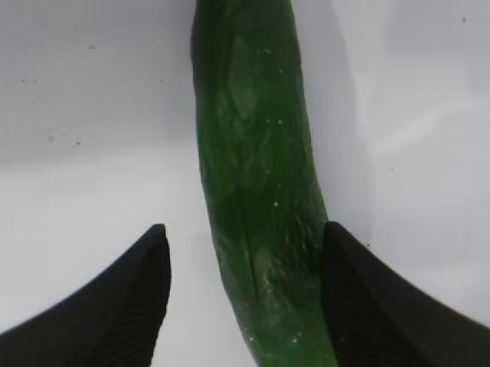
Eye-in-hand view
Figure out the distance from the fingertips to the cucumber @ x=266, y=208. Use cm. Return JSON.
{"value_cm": 1.6}
